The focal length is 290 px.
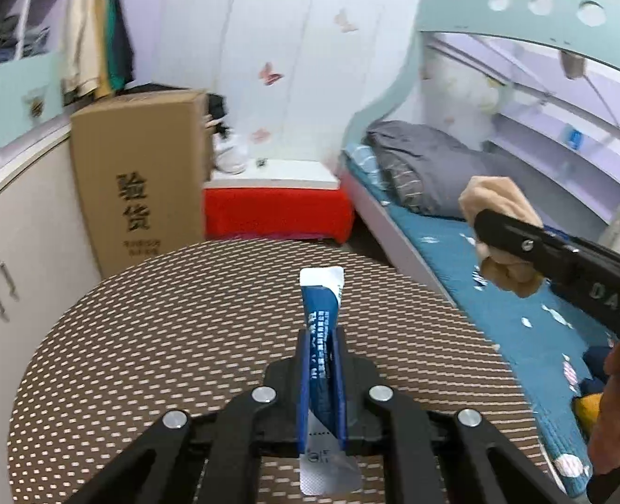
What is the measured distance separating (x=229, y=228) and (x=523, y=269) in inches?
54.60

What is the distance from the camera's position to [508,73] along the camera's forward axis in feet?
4.690

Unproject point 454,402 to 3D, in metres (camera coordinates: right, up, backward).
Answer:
(0.150, -0.155, -0.241)

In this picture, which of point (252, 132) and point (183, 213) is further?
point (252, 132)

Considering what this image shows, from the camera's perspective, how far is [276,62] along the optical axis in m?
1.274

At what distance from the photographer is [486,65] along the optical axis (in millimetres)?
1394

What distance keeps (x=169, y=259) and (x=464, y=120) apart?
6.858 feet

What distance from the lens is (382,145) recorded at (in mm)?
1428

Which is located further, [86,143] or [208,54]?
[208,54]

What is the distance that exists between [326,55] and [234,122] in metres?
0.631

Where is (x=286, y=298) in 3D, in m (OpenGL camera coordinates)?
(-0.027, -0.053, -0.330)

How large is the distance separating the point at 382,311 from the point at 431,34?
5.817 ft

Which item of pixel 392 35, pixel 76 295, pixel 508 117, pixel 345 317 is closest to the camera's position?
pixel 345 317

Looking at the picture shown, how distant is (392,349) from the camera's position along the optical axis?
29.2 centimetres

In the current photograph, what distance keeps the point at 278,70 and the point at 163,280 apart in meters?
1.412

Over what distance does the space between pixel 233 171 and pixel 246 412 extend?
55.89 inches

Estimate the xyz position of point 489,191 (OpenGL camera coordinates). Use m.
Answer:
(0.104, 0.037, -0.142)

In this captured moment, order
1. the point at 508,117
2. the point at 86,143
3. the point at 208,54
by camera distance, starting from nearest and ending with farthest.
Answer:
1. the point at 86,143
2. the point at 208,54
3. the point at 508,117

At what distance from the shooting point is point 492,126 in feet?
5.747

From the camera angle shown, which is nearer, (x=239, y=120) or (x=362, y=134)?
(x=239, y=120)

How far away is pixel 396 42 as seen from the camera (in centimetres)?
129.7

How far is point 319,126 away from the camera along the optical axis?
1.564 metres

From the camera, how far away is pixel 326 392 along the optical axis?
100mm
